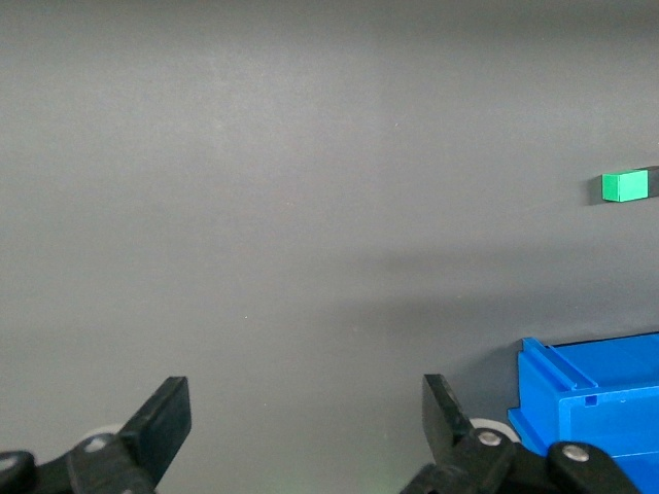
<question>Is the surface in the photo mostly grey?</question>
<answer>Yes, the surface is mostly grey.</answer>
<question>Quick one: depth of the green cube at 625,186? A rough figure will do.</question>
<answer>~51 centimetres.</answer>
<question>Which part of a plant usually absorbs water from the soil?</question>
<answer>The roots usually absorb water from the soil.</answer>
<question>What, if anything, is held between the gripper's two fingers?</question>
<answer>Nothing</answer>
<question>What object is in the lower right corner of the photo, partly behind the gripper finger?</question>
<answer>A blue plastic bin</answer>
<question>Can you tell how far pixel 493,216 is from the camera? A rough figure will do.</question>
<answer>~55 centimetres.</answer>
